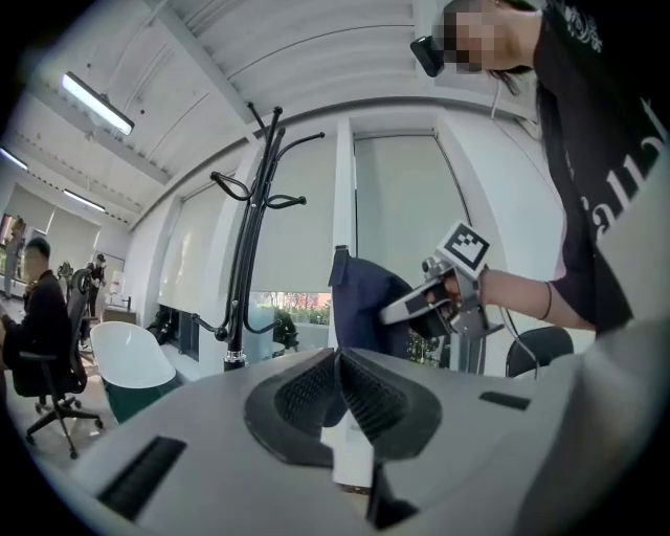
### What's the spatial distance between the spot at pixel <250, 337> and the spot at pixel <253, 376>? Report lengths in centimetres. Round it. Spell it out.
One hundred fifty-eight centimetres

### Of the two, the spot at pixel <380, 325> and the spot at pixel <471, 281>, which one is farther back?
The spot at pixel <380, 325>

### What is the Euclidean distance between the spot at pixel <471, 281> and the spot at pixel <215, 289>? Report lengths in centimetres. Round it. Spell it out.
One hundred thirty centimetres

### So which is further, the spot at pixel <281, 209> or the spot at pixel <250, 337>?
The spot at pixel <250, 337>

